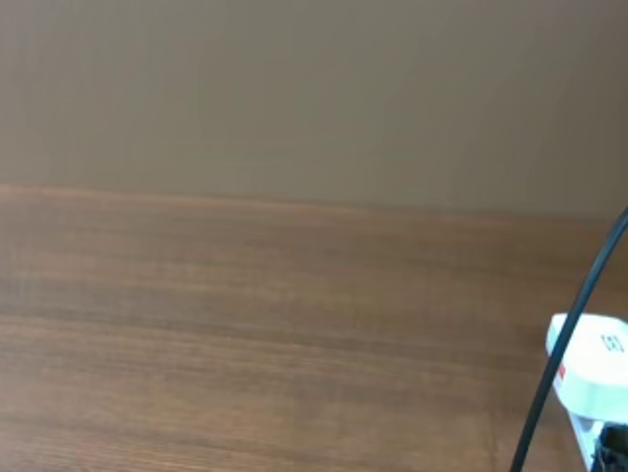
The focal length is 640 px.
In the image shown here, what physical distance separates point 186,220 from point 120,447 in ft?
0.949

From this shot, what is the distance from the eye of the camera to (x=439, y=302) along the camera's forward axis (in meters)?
0.487

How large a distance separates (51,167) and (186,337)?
0.327 m

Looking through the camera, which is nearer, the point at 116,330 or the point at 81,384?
the point at 81,384

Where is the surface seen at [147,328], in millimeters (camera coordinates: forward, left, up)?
(445, 118, -65)

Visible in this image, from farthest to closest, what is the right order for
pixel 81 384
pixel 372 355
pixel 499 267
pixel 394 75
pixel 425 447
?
pixel 394 75 → pixel 499 267 → pixel 372 355 → pixel 81 384 → pixel 425 447

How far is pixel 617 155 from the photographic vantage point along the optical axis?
60.4 cm

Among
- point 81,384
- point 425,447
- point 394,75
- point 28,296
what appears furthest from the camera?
point 394,75

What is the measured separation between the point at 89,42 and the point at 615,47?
0.480 m

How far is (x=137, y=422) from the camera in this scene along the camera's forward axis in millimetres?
362

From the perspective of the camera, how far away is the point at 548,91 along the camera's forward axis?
1.908 ft

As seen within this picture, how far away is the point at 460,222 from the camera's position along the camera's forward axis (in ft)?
2.017

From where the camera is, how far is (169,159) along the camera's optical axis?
0.643 m

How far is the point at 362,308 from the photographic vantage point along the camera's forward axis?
475 millimetres

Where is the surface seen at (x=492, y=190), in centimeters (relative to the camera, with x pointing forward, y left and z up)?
(63.0, -17.4, 4.4)

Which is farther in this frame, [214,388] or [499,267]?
[499,267]

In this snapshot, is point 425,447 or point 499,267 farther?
point 499,267

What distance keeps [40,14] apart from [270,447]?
0.467 meters

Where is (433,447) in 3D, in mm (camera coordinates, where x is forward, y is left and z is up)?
(354, -65, -116)

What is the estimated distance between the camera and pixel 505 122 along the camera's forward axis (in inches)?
23.54

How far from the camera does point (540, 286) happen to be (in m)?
0.513

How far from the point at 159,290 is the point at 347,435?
7.94 inches

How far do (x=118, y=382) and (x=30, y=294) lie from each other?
0.449 ft
